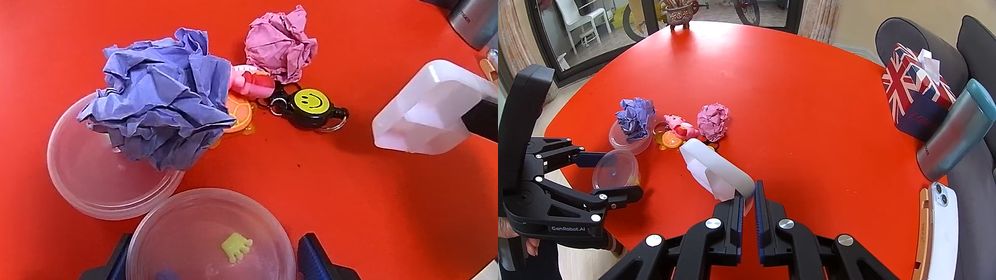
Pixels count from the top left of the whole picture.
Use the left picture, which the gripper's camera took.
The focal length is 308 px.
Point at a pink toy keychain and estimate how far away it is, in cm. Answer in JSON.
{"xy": [253, 84], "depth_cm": 13.9}
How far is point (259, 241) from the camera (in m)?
0.11
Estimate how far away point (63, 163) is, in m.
0.11
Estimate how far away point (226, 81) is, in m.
0.11
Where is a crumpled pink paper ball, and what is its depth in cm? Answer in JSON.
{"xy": [281, 44], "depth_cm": 15.0}
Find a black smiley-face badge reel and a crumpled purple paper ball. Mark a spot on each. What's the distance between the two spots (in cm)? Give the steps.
Black smiley-face badge reel: at (311, 109), depth ≈ 15.5 cm
Crumpled purple paper ball: at (161, 107), depth ≈ 9.8 cm
Gap across the image ≈ 6.8 cm
Depth gap = 15.5 − 9.8 = 5.7 cm
Total distance = √(gap across the image² + depth gap²) = √(6.8² + 5.7²) = 8.9 cm
